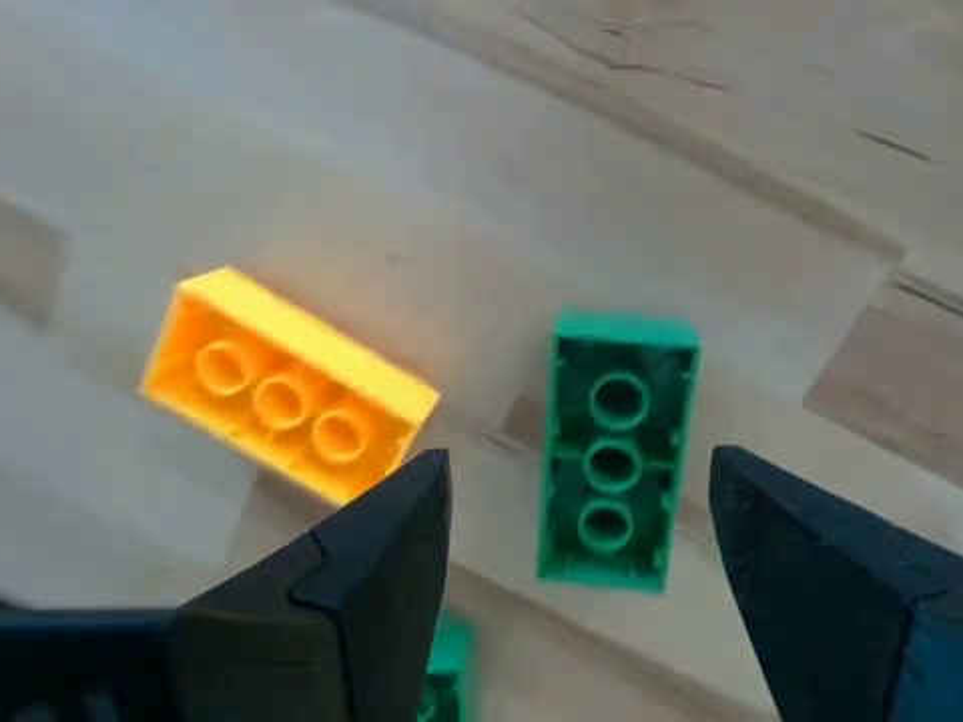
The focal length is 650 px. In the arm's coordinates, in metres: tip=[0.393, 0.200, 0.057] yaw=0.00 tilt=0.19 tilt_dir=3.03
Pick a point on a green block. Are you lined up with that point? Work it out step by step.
Green block: pixel (614, 478)
Where the gripper would land: (606, 390)
Error right in the picture ≈ 0.003 m
Error up in the picture ≈ -0.022 m
Picture right, in the arm's axes = (cos(yaw), sin(yaw)) = (cos(0.00), sin(0.00)) = (1.000, 0.000)
Picture up, in the arm's axes = (-sin(yaw), cos(yaw)) = (0.000, 1.000)
Move = error right × picture right + error up × picture up = 0.003 × (1.000, 0.000) + (-0.022) × (0.000, 1.000) = (0.003, -0.022) m
Target = tip + move = (0.393, 0.200) + (0.003, -0.022) = (0.396, 0.178) m
Distance to move = √(0.003² + (-0.022)²) = 0.022 m
Lined up (within 0.02 m)? 0.022 ≥ 0.02, so no
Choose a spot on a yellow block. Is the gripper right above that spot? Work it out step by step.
Yellow block: pixel (283, 386)
Where the gripper would land: (606, 390)
Error right in the picture ≈ -0.077 m
Error up in the picture ≈ -0.004 m
Picture right, in the arm's axes = (cos(yaw), sin(yaw)) = (cos(0.00), sin(0.00)) = (1.000, 0.000)
Picture up, in the arm's axes = (-sin(yaw), cos(yaw)) = (0.000, 1.000)
Move = error right × picture right + error up × picture up = -0.077 × (1.000, 0.000) + (-0.004) × (0.000, 1.000) = (-0.077, -0.004) m
Target = tip + move = (0.393, 0.200) + (-0.077, -0.004) = (0.316, 0.196) m
Distance to move = √((-0.077)² + (-0.004)²) = 0.077 m
Lined up (within 0.02 m)? 0.077 ≥ 0.02, so no
